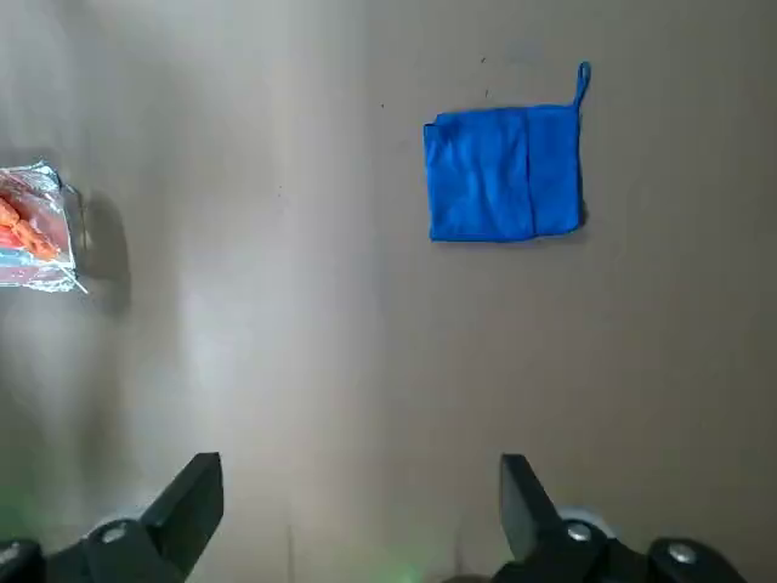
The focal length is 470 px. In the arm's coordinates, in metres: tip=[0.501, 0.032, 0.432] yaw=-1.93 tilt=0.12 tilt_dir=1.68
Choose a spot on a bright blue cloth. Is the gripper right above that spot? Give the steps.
Bright blue cloth: at (503, 167)
Spot straight below the gripper: (421, 279)
Offset right in the picture ≈ 0.093 m
Offset up in the picture ≈ 0.130 m
Picture right, in the arm's axes = (cos(yaw), sin(yaw)) = (cos(-1.93), sin(-1.93)) = (-0.352, -0.936)
Picture up, in the arm's axes = (-sin(yaw), cos(yaw)) = (0.936, -0.352)
Move = offset right × picture right + offset up × picture up = 0.093 × (-0.352, -0.936) + 0.130 × (0.936, -0.352) = (0.089, -0.133) m
Target = tip + move = (0.501, 0.032) + (0.089, -0.133) = (0.590, -0.101) m
Distance to move = √(0.089² + (-0.133)²) = 0.160 m
Lined up (within 0.02 m)? 0.160 ≥ 0.02, so no
